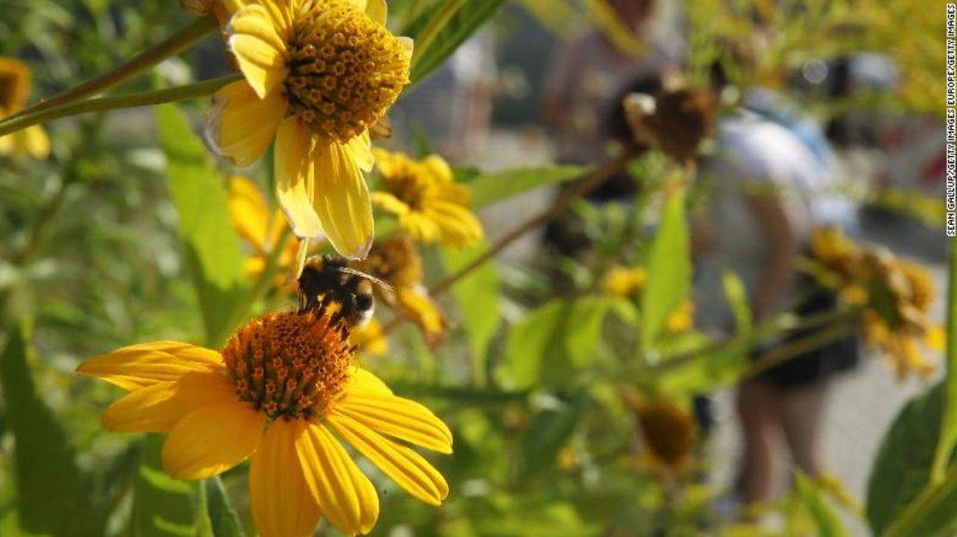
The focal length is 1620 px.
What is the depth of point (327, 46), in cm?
25.9
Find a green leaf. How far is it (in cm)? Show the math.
Pixel: (202, 223)
Edge pixels: (172, 104), (225, 338)
Span in pixels = sqrt((225 - 172)^2 + (338 - 104)^2) = 240 px
Actual span ≈ 4.8 cm
Distance from the camera = focal length * actual span / span in pixels = 1620 * 4.8 / 240 = 32.4 cm
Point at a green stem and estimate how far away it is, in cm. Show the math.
Pixel: (129, 67)
Edge pixels: (10, 117), (215, 23)
Span in pixels = sqrt((215 - 10)^2 + (117 - 23)^2) = 226 px
Actual span ≈ 3.2 cm
Distance from the camera = focal length * actual span / span in pixels = 1620 * 3.2 / 226 = 22.9 cm
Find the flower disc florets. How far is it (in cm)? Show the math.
Pixel: (290, 363)
Edge pixels: (228, 367), (353, 358)
Span in pixels = sqrt((353 - 228)^2 + (367 - 358)^2) = 125 px
Actual span ≈ 2.2 cm
Distance from the camera = focal length * actual span / span in pixels = 1620 * 2.2 / 125 = 28.5 cm
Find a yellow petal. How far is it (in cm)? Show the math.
Pixel: (151, 364)
Edge pixels: (77, 371), (220, 356)
Span in pixels = sqrt((220 - 77)^2 + (371 - 356)^2) = 144 px
Actual span ≈ 2.3 cm
Distance from the camera = focal length * actual span / span in pixels = 1620 * 2.3 / 144 = 25.9 cm
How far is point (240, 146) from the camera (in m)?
0.24
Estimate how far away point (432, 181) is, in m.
0.33
